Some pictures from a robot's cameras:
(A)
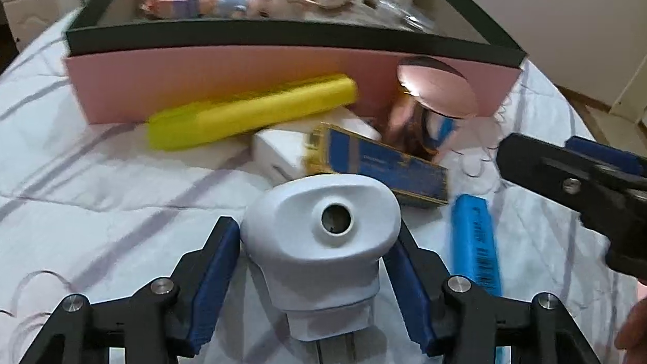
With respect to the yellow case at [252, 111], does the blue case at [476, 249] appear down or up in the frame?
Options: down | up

down

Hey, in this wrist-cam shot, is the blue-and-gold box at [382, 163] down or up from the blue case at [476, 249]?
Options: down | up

up

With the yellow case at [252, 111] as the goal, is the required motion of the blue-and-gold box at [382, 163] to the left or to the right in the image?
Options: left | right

left

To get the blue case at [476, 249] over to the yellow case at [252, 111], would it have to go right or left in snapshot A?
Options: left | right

left

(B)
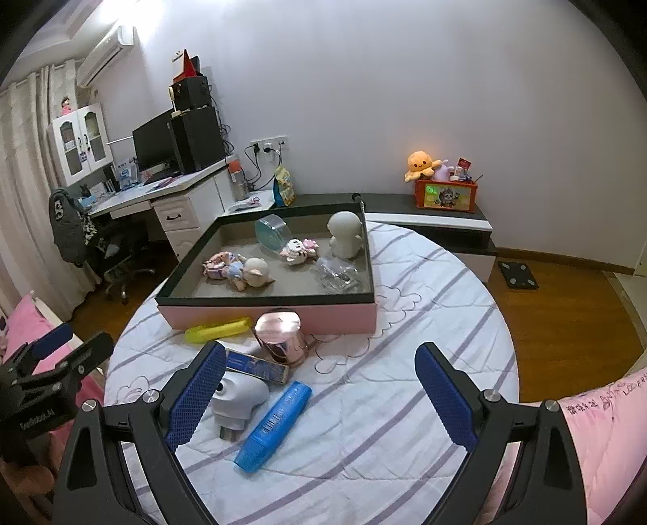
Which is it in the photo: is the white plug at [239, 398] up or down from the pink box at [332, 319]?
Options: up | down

down

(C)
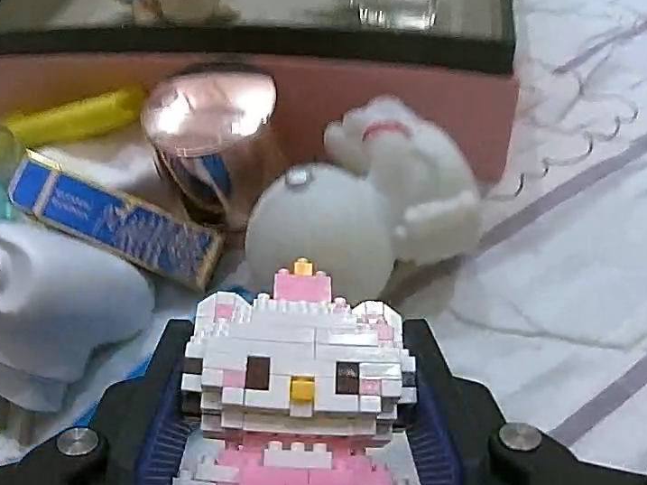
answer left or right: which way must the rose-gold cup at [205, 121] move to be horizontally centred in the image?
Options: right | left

right

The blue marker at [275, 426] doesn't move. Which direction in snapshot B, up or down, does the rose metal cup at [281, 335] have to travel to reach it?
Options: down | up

down

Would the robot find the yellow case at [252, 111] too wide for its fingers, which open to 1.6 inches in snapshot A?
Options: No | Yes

No

